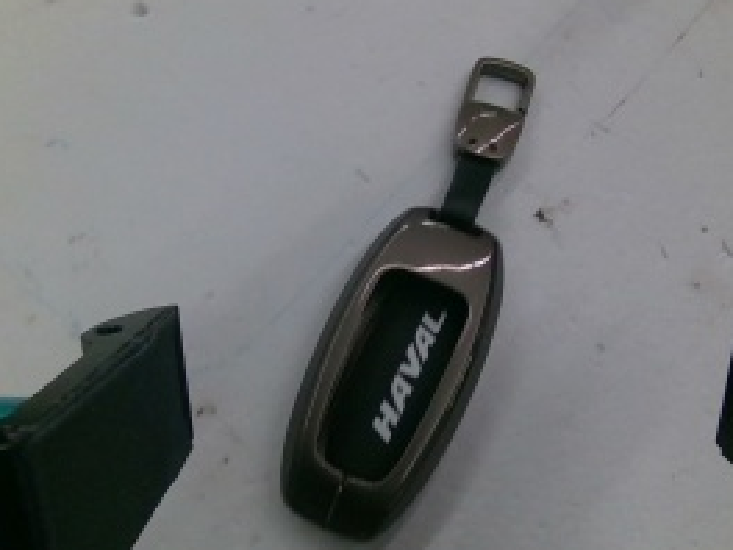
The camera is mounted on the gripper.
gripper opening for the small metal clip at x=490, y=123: 1.9 centimeters
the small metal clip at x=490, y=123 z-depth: 18.8 centimeters
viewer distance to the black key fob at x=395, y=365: 15.4 centimeters
